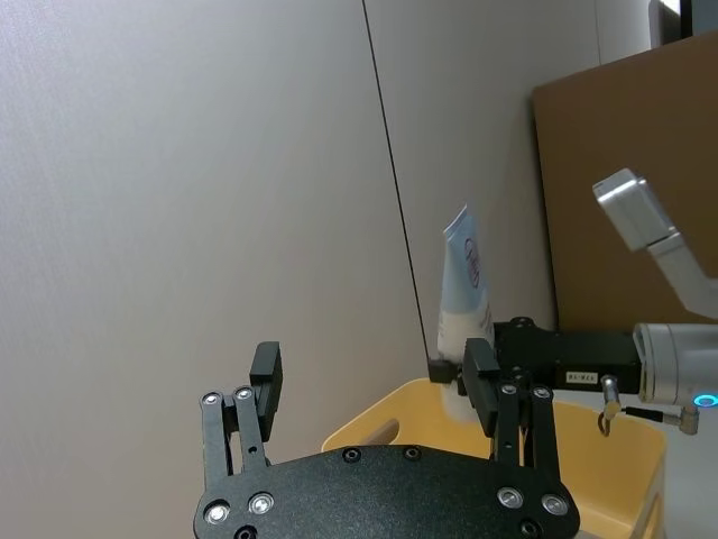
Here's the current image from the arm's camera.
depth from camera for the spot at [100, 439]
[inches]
13.6 in, roughly.

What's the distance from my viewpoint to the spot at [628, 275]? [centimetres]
Around 85.2 cm.

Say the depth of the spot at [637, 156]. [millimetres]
Estimated at 792 mm.

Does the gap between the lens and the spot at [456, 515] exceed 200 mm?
Nope.

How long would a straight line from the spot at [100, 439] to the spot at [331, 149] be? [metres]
About 0.370 m, straight-line.

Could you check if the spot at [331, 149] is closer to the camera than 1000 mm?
Yep.

